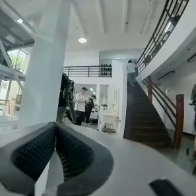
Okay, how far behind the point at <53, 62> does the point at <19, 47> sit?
0.124 m
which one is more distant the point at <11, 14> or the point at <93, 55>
the point at <93, 55>
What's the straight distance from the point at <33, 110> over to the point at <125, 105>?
2.335 m
